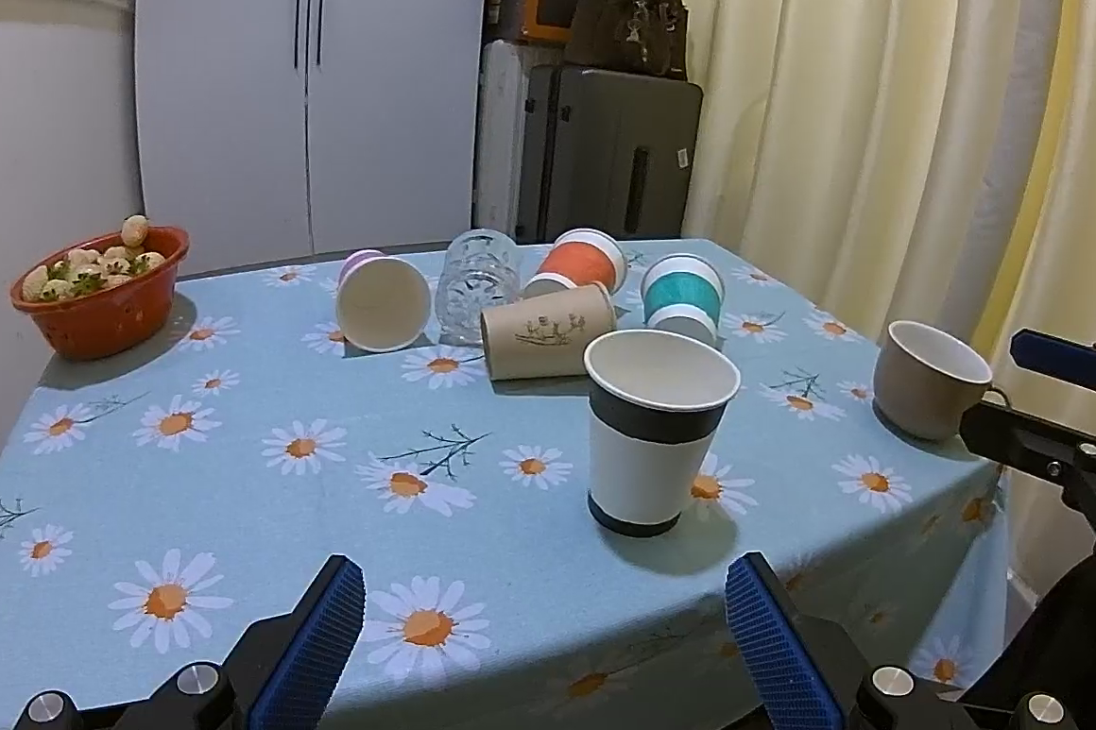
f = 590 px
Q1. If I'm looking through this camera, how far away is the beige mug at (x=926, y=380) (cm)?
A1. About 37.3 centimetres.

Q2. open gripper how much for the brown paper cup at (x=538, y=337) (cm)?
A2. The brown paper cup at (x=538, y=337): about 5.7 centimetres.

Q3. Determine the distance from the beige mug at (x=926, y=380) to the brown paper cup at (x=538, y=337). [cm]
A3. approx 29.3 centimetres

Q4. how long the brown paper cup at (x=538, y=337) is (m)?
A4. I'd guess 0.091 metres.

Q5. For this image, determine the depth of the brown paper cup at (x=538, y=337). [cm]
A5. Close to 39.3 centimetres.

